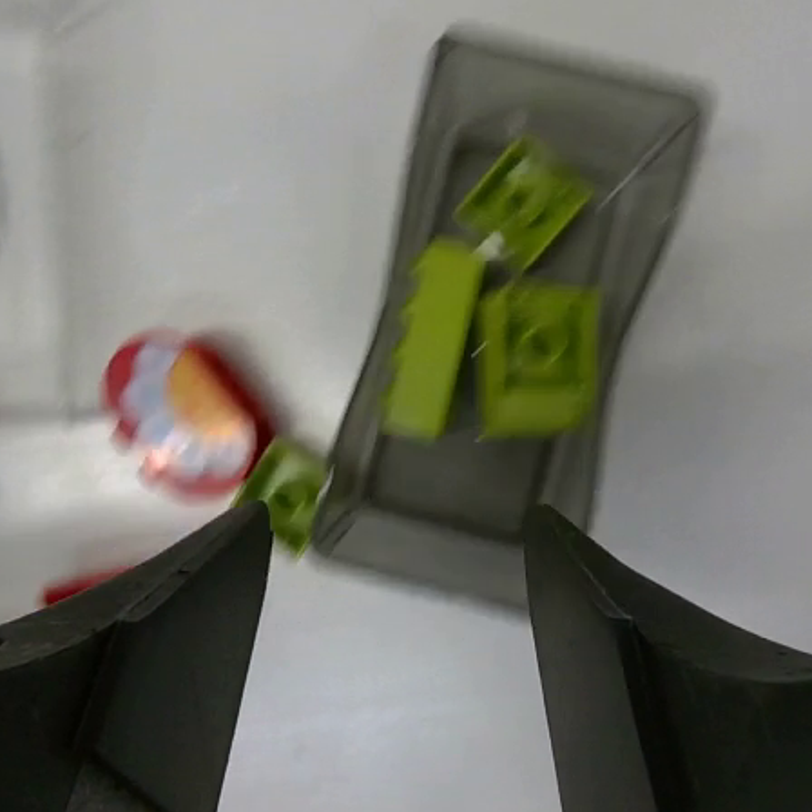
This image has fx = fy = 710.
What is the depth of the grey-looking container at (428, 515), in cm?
26.5
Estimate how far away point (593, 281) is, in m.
0.264
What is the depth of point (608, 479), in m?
0.270
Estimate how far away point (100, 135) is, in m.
0.269
